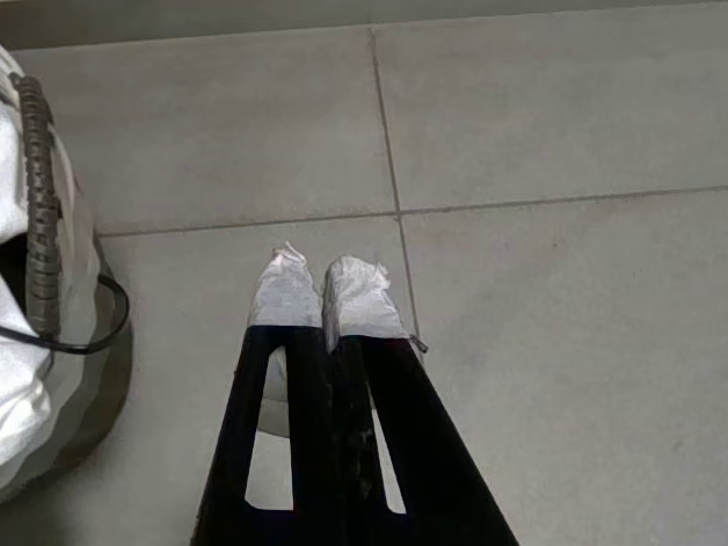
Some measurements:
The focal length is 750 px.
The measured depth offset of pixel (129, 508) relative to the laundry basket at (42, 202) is 28.6 cm.
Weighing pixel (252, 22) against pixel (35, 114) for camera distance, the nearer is pixel (35, 114).
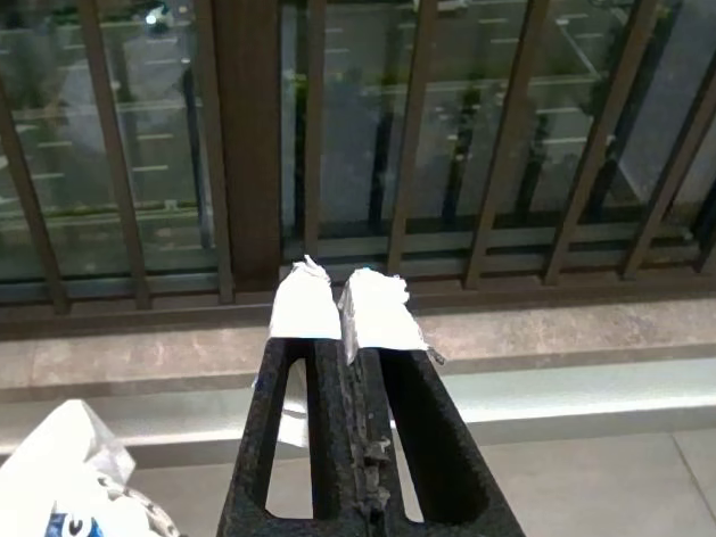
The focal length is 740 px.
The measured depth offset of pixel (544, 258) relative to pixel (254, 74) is 28.1 cm.
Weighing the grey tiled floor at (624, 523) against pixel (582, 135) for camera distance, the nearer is pixel (582, 135).
